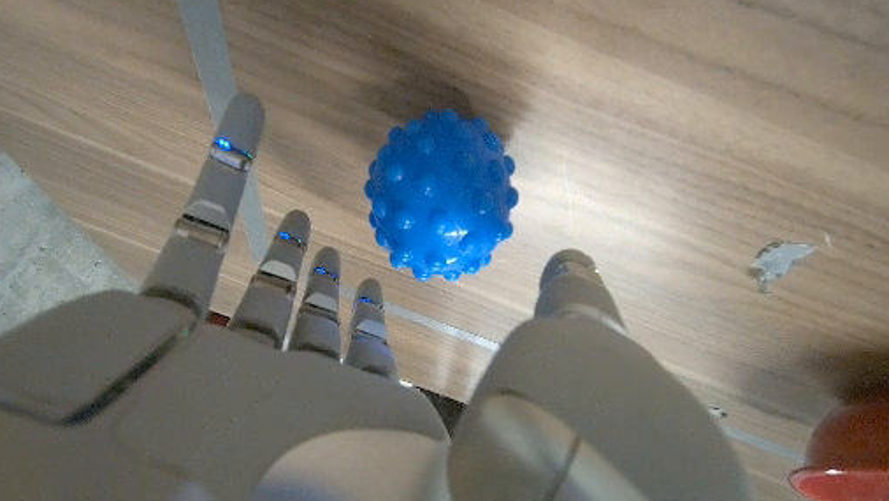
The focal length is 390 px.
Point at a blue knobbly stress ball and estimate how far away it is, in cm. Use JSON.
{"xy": [443, 197], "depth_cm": 12.8}
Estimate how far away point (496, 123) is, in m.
0.157
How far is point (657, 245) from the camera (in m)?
0.187
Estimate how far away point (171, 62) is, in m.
0.182
